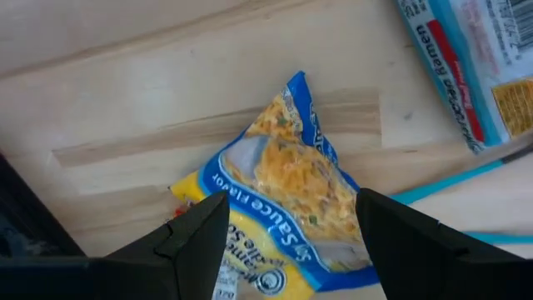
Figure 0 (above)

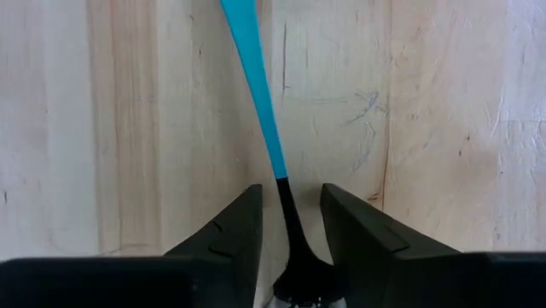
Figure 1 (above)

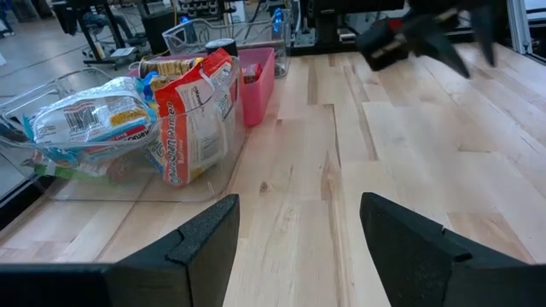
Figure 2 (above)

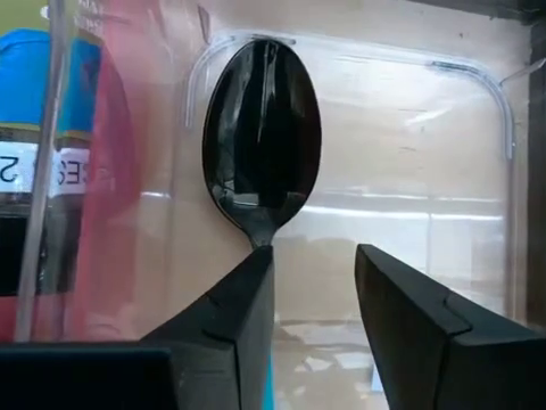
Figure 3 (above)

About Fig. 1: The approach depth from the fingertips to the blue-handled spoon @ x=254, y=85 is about 0.006m.
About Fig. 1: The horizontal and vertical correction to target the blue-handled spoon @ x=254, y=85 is 0.016m left and 0.044m up.
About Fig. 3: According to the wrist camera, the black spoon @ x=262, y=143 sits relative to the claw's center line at 0.029m up.
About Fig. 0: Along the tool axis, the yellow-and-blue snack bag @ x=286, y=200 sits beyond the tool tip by 0.043m.
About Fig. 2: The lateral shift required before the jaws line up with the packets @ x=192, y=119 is 0.087m left.
